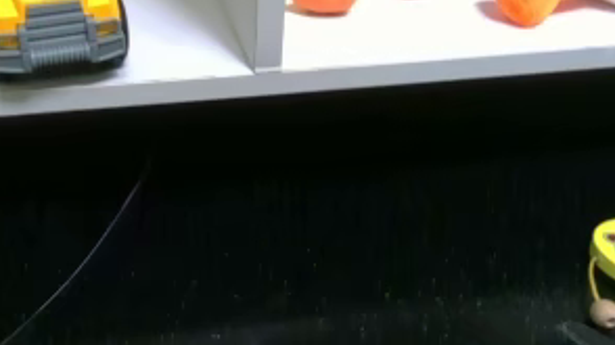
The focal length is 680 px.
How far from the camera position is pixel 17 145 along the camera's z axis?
0.398 m

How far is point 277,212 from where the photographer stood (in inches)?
14.48

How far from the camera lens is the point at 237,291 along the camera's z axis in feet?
1.037

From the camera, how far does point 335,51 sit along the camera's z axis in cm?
31.3

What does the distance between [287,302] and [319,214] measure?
68mm

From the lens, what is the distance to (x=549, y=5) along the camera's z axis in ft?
1.154

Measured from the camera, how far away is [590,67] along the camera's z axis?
1.123 feet

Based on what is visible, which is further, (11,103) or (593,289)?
(593,289)

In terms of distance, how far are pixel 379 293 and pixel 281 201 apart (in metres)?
0.079

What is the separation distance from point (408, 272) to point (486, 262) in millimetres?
39

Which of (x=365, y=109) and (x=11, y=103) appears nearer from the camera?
(x=11, y=103)

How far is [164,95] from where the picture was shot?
0.283 m

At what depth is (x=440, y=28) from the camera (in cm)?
34.4

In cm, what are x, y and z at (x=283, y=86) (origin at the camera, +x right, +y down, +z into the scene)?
(-1.1, -3.7, 29.7)

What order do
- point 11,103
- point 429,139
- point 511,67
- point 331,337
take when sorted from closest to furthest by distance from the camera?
point 11,103
point 331,337
point 511,67
point 429,139

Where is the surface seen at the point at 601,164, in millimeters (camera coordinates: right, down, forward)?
(165, -5, 431)

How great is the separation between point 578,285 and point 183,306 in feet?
0.601

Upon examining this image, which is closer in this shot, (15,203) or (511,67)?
(511,67)

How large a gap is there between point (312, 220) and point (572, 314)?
4.86 inches

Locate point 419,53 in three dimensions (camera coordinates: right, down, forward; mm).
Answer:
(48, -54, 319)

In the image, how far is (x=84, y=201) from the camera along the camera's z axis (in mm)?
360

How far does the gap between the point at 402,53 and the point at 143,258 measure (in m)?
0.155

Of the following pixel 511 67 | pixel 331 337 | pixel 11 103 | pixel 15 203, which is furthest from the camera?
pixel 15 203
